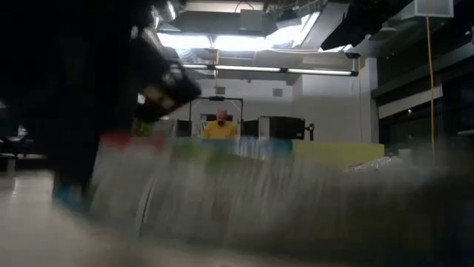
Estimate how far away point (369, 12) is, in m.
0.383
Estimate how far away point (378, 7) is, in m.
0.383
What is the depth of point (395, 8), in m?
0.332
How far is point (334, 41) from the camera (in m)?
0.421
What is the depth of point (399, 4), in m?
0.329
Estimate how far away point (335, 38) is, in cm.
41.9
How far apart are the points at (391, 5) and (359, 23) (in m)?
0.078
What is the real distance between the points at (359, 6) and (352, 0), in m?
0.015
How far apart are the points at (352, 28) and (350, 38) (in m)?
0.017
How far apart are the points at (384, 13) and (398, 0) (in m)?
0.071
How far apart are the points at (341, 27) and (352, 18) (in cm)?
2.0
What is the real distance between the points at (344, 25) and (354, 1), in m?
0.038
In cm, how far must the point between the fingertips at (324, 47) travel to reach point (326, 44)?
0.9
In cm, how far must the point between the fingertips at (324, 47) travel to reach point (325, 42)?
1.0
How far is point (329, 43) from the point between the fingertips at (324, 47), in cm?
1.2
